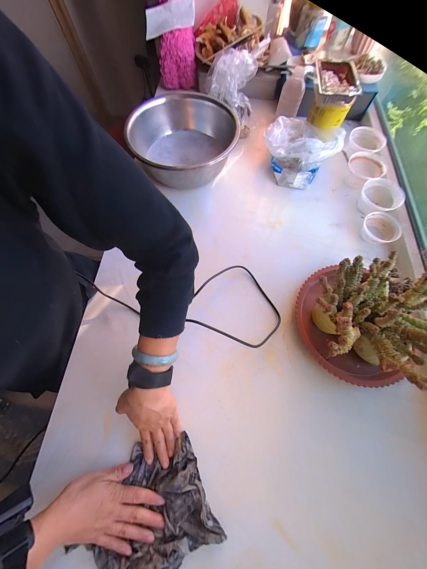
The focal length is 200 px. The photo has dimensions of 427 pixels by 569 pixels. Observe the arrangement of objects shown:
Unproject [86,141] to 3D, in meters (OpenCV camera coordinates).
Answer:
(-0.095, -0.108, 0.152)

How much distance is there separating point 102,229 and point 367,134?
78.6 cm

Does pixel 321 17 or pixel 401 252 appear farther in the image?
pixel 321 17

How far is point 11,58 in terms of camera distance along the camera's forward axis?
11.2cm

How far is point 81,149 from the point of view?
0.150 metres

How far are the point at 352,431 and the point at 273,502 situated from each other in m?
0.188

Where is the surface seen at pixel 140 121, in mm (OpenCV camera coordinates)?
(-200, -447, 555)

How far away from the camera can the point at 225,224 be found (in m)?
0.517

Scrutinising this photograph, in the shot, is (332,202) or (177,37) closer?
(332,202)

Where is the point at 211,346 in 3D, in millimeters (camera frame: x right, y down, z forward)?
(-4, 129, 421)

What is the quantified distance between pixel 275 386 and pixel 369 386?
0.172 meters

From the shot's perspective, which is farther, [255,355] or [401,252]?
[401,252]

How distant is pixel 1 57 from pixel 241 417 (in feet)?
1.618

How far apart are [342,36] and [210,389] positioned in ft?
3.645

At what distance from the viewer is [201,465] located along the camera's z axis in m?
0.347

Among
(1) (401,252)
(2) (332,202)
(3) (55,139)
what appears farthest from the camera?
(2) (332,202)

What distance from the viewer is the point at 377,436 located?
372mm

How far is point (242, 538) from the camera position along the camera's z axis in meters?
0.321

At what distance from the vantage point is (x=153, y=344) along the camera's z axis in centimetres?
26.5

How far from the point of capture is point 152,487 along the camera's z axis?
0.336 m

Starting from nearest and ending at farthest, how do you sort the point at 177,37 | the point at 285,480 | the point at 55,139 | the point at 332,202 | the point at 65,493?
the point at 55,139 → the point at 65,493 → the point at 285,480 → the point at 332,202 → the point at 177,37

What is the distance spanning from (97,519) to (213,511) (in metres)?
0.175

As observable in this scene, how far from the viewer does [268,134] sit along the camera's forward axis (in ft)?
1.769
